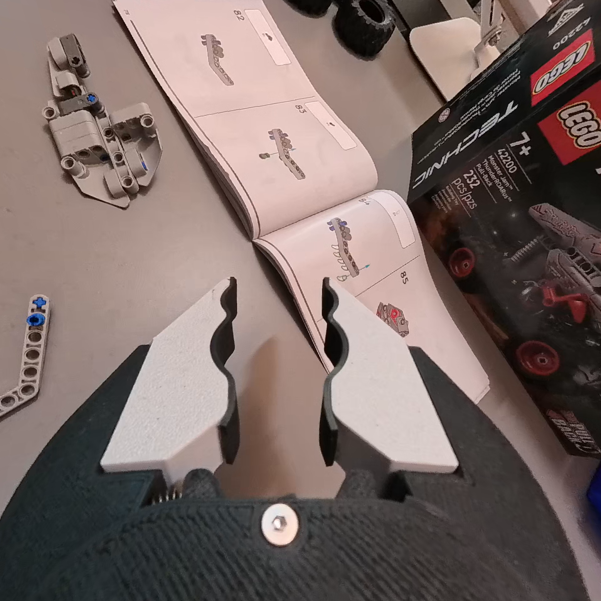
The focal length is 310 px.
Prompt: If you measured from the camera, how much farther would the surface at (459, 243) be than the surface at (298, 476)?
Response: 84 mm

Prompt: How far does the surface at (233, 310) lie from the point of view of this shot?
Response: 127 mm

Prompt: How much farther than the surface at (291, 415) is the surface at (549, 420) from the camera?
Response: 95 mm

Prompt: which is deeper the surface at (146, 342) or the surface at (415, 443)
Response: the surface at (146, 342)

